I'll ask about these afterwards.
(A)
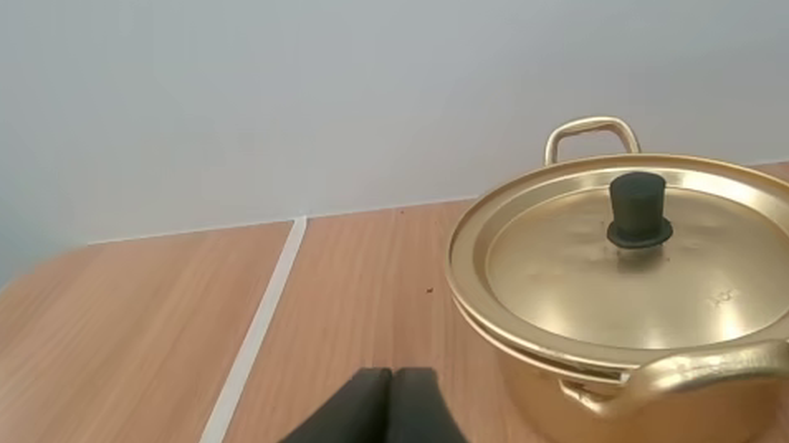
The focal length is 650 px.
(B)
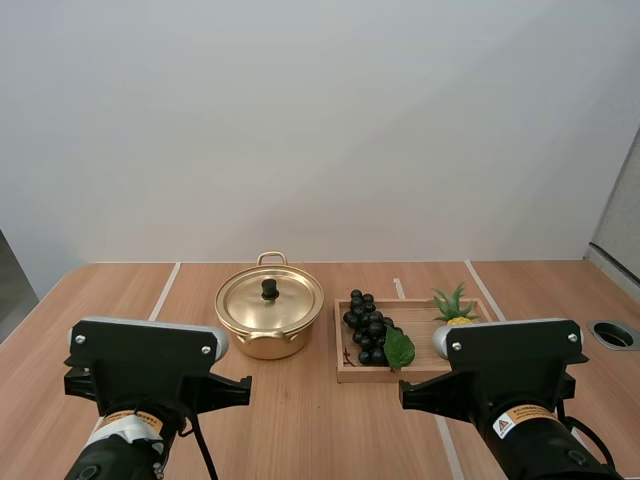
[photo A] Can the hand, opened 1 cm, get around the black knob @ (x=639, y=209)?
no
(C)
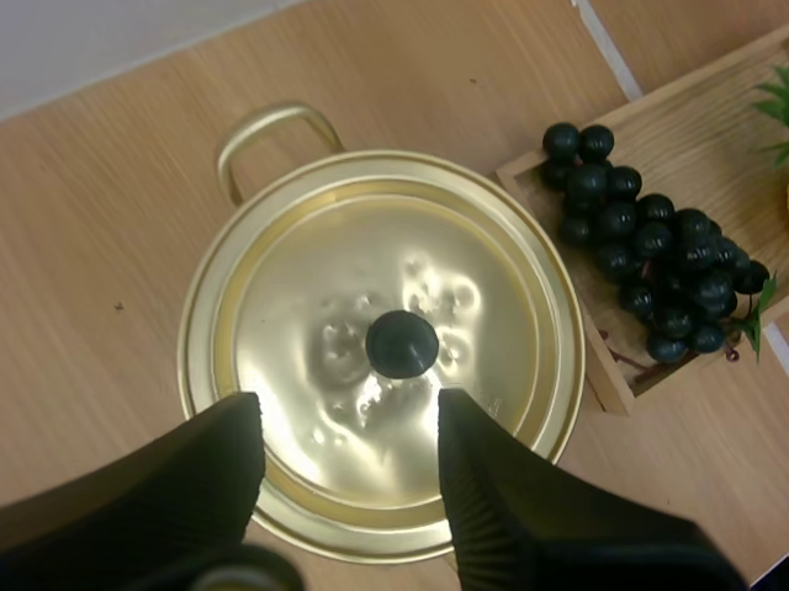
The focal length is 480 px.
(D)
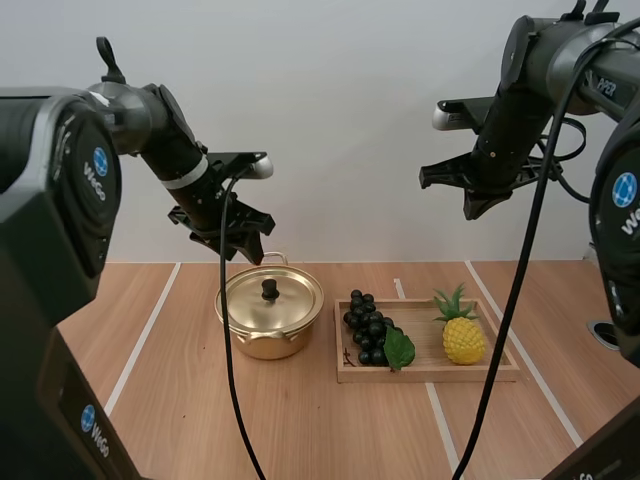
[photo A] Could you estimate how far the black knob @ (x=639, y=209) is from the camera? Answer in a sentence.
It's about 26.5 cm away.
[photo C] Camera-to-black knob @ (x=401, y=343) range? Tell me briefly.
Maybe 17.5 cm.
